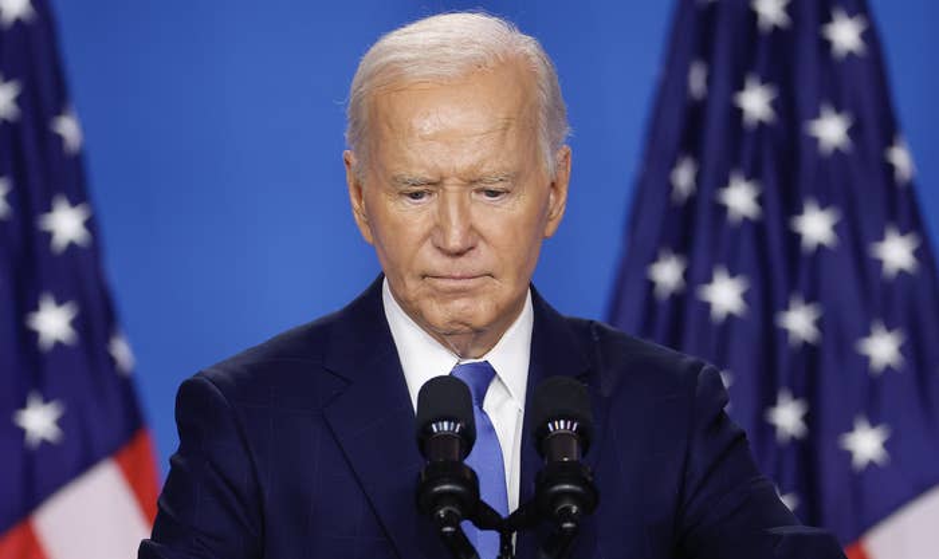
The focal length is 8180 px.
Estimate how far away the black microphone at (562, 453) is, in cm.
878.4
